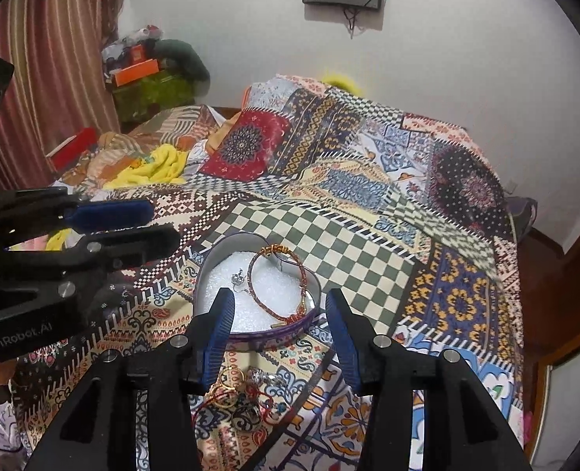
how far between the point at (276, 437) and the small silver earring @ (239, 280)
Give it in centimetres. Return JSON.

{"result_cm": 12.9}

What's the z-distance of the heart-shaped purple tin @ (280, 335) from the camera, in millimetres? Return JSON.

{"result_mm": 165}

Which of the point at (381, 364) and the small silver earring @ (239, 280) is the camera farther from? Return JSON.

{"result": "small silver earring @ (239, 280)"}

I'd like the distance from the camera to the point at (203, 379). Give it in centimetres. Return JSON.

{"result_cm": 6.4}

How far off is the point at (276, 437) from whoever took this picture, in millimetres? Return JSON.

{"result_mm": 124}

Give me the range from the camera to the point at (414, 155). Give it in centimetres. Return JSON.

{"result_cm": 53.7}

